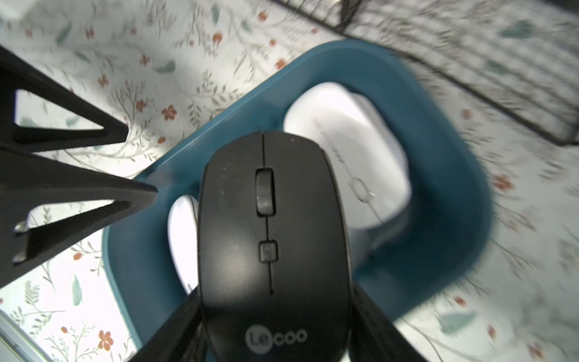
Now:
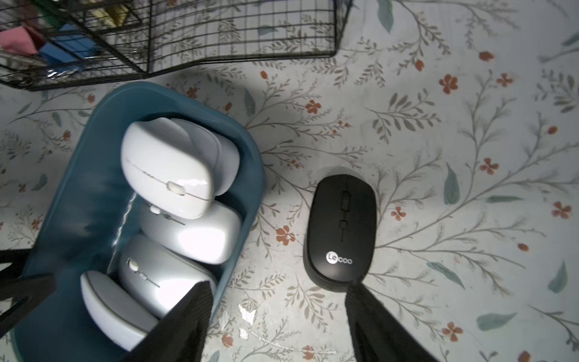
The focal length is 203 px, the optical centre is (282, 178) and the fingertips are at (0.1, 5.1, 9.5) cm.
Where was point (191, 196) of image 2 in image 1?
[370, 209]
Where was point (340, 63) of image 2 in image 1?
[559, 157]
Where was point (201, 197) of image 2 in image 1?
[379, 216]
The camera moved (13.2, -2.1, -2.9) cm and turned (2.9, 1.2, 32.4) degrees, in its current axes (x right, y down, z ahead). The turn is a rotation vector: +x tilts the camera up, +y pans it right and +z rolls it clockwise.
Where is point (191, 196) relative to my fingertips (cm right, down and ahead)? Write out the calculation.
Match in image 1: (370, 209)
Lens distortion: small
Corrected for the turn = (370, 209) rotated by (-2.9, -1.2, -32.4) degrees = (371, 168)
Disparity in x = 371 - 191 = 180 px
Pixels from centre = 371 - 282 = 89 px
Depth = (focal length * move right - pixels from centre * move ahead) / disparity = (203 * 13.2 - 89 * (-2.9)) / 180 = (2679.6 - (-258.1)) / 180 = 2937.7 / 180 = 16.3 cm
Right of the camera = (x - centre x) * depth / focal length = (191 - 282) * 16.3 / 203 = -7.3 cm
Down from the camera = (y - centre y) * depth / focal length = (196 - 178) * 16.3 / 203 = 1.4 cm
From the fingertips = (right, down, depth) - fingertips = (-7.3, 1.4, 16.3) - (0.1, 5.1, 9.5) = (-7.4, -3.7, 6.8) cm
Between the fingers? no
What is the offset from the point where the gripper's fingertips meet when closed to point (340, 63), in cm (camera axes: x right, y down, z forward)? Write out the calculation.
Match in image 1: (559, 157)
Lens distortion: small
Corrected for the turn = (559, 157) rotated by (-2.9, -1.2, -32.4) degrees = (493, 30)
Disparity in x = 493 - 340 = 153 px
Pixels from centre = 493 - 282 = 211 px
Depth = (focal length * move right - pixels from centre * move ahead) / disparity = (203 * 13.2 - 211 * (-2.9)) / 153 = (2679.6 - (-611.9)) / 153 = 3291.5 / 153 = 21.5 cm
Right of the camera ≈ 6.1 cm
Down from the camera ≈ -11.3 cm
From the fingertips = (right, down, depth) - fingertips = (6.1, -11.3, 21.5) - (0.1, 5.1, 9.5) = (6.0, -16.4, 12.0) cm
Between the fingers? no
